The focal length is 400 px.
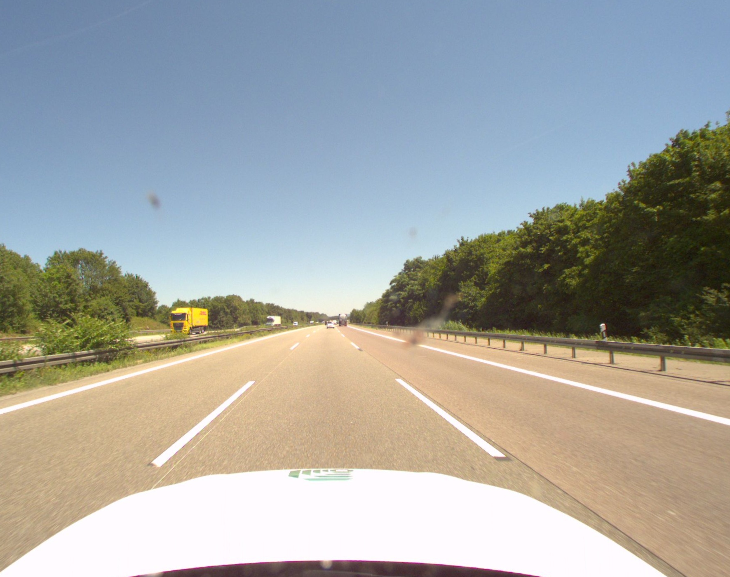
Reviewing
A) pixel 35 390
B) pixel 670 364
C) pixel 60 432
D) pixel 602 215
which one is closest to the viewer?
pixel 60 432

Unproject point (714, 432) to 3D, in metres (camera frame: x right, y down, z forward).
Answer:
(4.54, 1.89, 5.78)

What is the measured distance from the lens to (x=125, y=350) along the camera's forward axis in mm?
15011

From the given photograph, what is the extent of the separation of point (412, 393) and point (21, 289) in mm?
47195

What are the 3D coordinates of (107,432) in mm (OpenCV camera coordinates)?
(-3641, 2002, 5090)

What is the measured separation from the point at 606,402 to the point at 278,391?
20.6 feet

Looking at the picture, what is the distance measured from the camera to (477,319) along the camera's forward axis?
5021 centimetres

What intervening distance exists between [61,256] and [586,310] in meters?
66.4

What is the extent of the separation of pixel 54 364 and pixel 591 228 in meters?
34.4

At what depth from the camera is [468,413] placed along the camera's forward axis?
6.67 metres

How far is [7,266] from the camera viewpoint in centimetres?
4133

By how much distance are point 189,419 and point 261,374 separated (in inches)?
215

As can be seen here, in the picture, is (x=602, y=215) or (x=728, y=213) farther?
(x=602, y=215)

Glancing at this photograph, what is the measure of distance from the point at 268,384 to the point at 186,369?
458 cm

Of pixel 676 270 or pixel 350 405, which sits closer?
pixel 350 405

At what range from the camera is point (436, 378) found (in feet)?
34.5

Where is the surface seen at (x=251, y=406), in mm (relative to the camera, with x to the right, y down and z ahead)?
(-2077, 2116, 6885)

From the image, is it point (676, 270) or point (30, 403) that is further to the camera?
point (676, 270)

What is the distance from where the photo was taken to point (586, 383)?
32.4 ft

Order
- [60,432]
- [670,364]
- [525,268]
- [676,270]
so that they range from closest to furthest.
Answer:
1. [60,432]
2. [670,364]
3. [676,270]
4. [525,268]

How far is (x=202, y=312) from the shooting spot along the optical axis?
60.1 metres

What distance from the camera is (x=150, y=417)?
602cm

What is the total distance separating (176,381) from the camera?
9898mm
